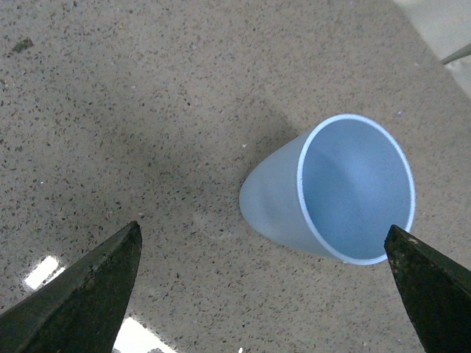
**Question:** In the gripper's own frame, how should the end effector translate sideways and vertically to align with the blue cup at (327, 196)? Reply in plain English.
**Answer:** You'd move 5.9 cm right and 5.3 cm down.

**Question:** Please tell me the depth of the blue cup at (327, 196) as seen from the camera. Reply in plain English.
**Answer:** That's 21.9 cm.

